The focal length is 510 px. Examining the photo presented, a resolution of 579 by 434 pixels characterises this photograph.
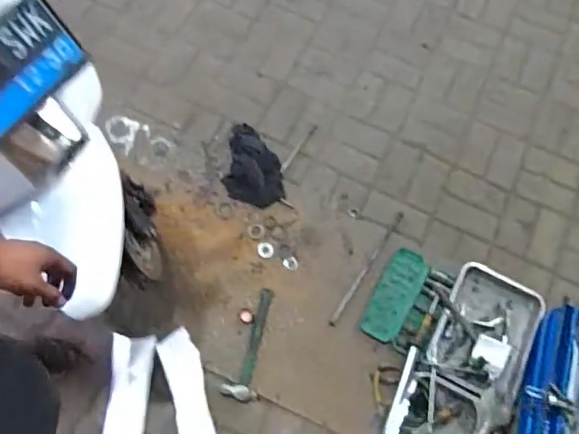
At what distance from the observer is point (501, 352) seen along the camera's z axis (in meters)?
1.440

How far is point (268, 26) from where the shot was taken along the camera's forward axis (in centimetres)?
195.5

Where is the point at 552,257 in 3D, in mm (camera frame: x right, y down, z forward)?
(855, 131, 1650)

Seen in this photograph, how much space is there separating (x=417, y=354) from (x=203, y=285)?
65.1 cm

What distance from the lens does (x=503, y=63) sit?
1.945m

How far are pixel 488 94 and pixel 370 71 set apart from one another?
467 mm

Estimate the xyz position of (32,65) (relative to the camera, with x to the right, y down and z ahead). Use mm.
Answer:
(-398, -235, 788)

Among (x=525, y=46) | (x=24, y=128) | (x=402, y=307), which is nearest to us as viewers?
(x=24, y=128)

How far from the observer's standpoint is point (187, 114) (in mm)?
1688

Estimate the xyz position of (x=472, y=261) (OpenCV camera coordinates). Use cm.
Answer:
(56.3, 13.7, 156.4)

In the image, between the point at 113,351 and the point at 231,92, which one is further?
the point at 231,92

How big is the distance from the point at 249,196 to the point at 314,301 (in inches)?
16.03

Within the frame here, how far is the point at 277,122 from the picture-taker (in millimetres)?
1757

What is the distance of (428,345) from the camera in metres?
1.456

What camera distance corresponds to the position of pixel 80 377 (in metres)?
1.354

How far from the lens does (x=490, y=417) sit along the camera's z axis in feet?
4.506

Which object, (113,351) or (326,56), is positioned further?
(326,56)

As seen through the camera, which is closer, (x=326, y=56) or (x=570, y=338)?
(x=570, y=338)

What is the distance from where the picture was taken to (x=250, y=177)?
1.690 m

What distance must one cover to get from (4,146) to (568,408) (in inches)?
52.92

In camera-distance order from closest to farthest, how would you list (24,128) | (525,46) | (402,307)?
(24,128) → (402,307) → (525,46)

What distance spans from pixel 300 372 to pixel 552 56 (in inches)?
59.94

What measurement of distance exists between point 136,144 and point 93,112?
0.624m
